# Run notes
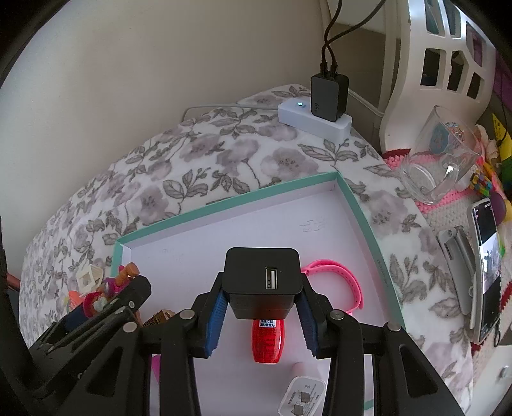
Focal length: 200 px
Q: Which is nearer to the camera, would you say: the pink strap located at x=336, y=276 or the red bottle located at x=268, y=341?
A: the red bottle
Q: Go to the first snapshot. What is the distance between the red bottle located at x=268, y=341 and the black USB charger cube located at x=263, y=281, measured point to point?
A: about 0.082 meters
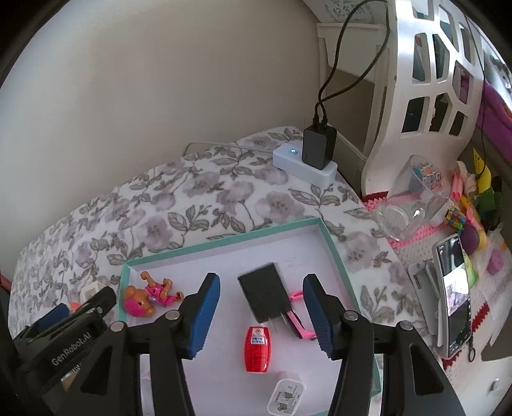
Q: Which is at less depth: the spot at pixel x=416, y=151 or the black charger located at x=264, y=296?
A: the black charger located at x=264, y=296
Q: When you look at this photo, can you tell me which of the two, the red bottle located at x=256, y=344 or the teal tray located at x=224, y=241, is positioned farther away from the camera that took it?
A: the teal tray
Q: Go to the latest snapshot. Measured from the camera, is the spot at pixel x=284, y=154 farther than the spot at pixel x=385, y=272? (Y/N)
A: Y
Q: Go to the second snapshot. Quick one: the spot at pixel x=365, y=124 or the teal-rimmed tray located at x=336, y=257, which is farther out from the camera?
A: the spot at pixel x=365, y=124
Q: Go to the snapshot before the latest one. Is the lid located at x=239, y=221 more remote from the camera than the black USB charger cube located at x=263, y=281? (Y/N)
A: Y
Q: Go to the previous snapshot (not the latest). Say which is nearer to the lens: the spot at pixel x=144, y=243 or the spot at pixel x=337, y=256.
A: the spot at pixel x=337, y=256
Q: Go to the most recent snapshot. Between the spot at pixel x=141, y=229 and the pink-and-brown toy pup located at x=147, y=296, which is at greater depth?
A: the spot at pixel x=141, y=229
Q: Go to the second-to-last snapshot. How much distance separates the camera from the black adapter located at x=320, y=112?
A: about 0.236 meters
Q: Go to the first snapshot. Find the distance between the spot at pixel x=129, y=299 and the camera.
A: about 0.110 meters
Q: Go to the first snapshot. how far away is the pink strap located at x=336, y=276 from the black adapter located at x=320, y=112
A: about 0.217 meters
